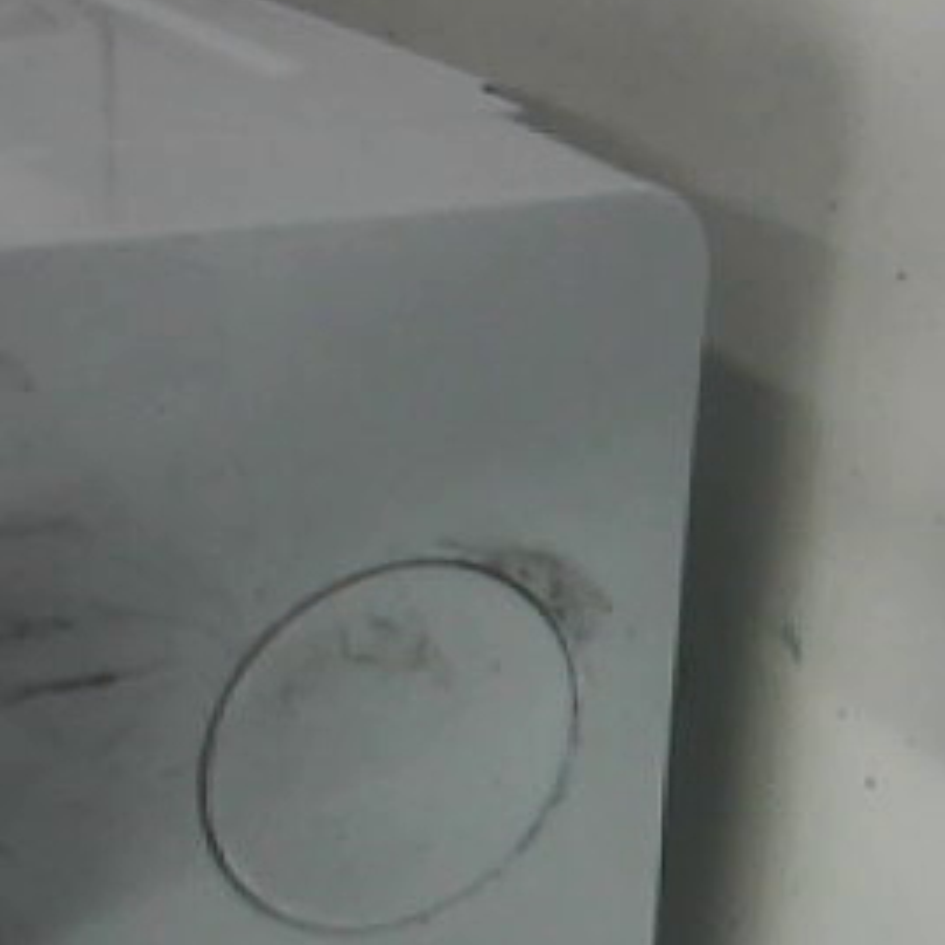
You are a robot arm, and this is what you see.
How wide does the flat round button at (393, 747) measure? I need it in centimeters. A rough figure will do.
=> About 4 centimeters
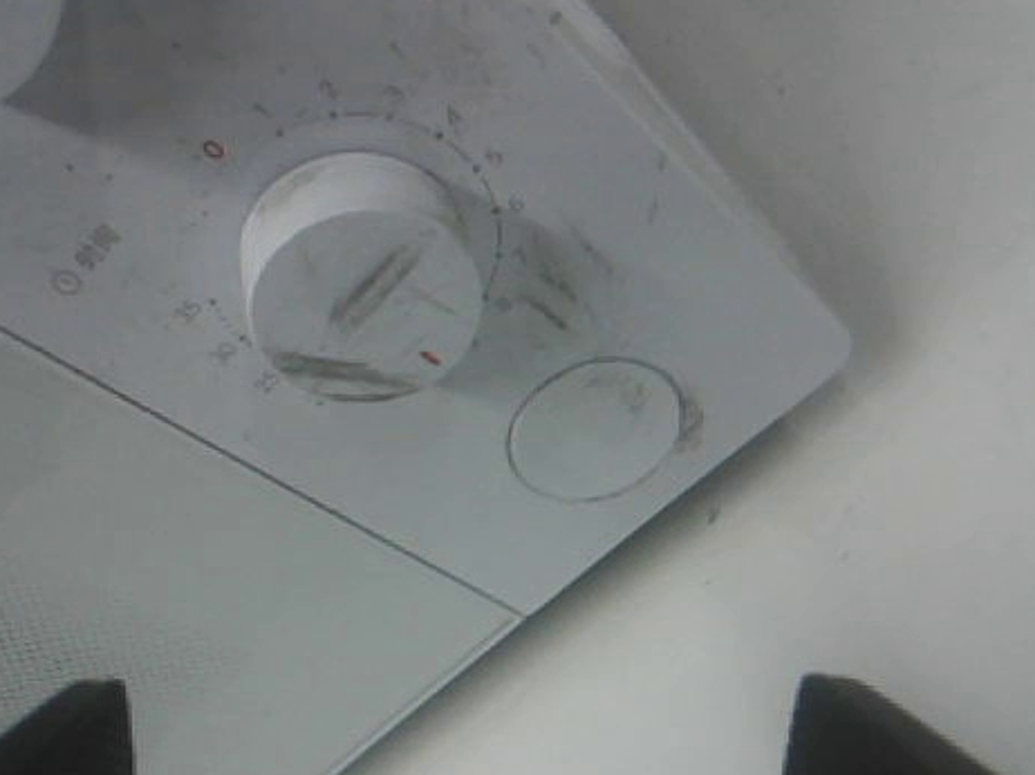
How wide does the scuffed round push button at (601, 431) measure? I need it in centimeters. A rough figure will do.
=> About 3 centimeters
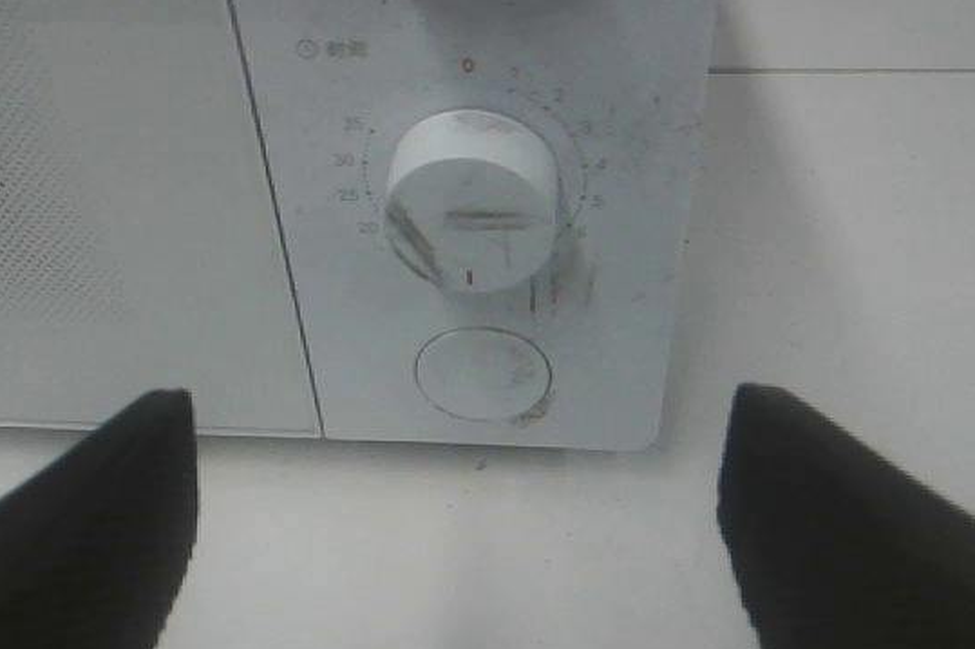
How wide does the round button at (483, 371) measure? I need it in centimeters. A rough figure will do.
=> About 4 centimeters
